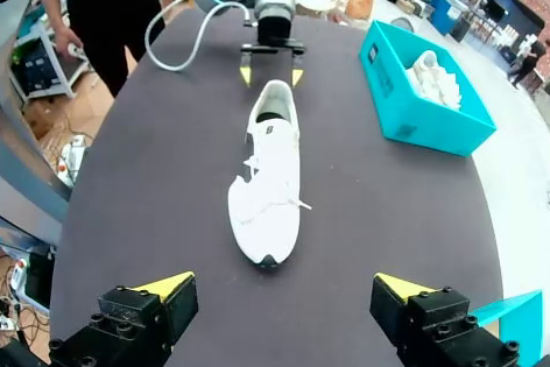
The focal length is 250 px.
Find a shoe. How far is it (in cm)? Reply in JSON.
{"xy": [263, 202], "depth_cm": 33.0}
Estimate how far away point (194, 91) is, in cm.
49.9
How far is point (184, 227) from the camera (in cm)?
36.4
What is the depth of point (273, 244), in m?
0.32
